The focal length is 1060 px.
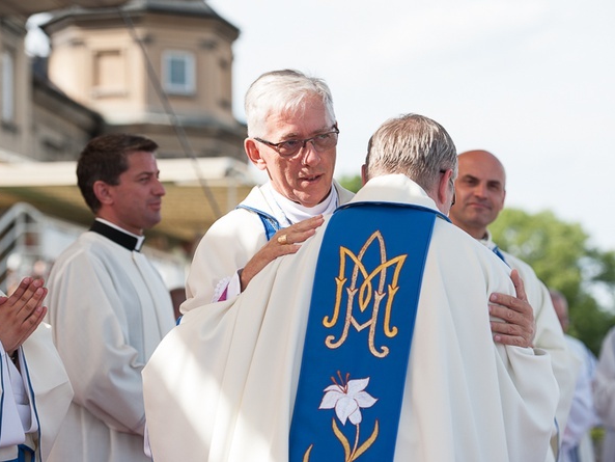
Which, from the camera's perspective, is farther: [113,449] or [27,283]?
[113,449]

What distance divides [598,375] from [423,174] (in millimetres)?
5363

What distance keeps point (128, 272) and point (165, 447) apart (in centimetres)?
202

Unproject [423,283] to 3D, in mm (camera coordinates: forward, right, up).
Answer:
(3031, 332, -151)

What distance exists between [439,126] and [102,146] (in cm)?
253

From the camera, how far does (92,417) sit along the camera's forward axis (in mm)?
4789

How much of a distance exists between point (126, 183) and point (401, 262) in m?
2.42

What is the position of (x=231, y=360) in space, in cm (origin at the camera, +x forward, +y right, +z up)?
(310, -22, -38)

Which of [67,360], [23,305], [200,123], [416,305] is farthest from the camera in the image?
[200,123]

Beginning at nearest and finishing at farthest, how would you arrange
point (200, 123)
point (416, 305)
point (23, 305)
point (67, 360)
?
point (416, 305) < point (23, 305) < point (67, 360) < point (200, 123)

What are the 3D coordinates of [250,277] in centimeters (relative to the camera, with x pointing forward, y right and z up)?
(344, -18, -15)

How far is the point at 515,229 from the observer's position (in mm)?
66456

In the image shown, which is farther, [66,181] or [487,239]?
[66,181]

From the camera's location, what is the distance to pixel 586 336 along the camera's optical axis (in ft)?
190

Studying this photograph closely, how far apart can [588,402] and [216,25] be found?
32.3m

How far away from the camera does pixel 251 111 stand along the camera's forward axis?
12.4ft

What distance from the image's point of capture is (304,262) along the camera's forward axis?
315 centimetres

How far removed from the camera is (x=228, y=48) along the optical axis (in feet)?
131

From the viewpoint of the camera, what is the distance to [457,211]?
5.13 meters

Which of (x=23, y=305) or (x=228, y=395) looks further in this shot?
(x=23, y=305)

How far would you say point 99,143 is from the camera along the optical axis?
17.3 feet

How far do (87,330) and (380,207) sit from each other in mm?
2065

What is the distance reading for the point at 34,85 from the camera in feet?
93.2
